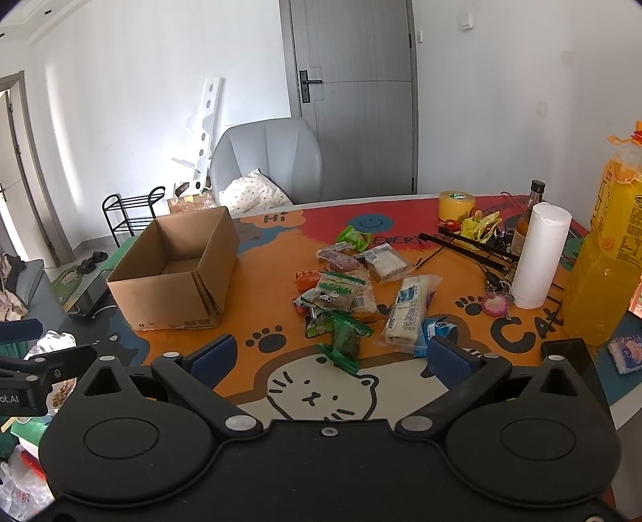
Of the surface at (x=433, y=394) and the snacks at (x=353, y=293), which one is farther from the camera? The snacks at (x=353, y=293) is deeper.
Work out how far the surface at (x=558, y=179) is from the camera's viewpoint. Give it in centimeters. Roughly 65.2 centimeters from the viewpoint.
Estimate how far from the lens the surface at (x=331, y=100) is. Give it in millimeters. Estimated at 1807 millimeters.
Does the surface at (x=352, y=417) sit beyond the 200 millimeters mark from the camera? Yes.
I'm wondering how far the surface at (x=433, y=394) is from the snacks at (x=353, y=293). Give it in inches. Around 6.3 inches.
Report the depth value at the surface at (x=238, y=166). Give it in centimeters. The camera is 116.7 centimeters from the surface at (x=238, y=166).
